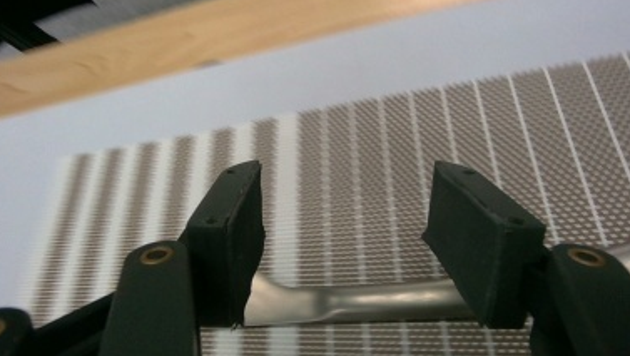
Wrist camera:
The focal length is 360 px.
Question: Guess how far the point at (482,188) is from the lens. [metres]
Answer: 0.082 m

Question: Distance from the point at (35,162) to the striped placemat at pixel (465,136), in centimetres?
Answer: 24.1 cm

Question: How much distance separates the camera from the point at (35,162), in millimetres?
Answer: 219 mm

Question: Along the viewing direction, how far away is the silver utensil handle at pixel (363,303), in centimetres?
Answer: 12.7 cm

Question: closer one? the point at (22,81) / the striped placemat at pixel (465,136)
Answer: The striped placemat at pixel (465,136)

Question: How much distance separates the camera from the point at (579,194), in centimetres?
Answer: 12.1 cm

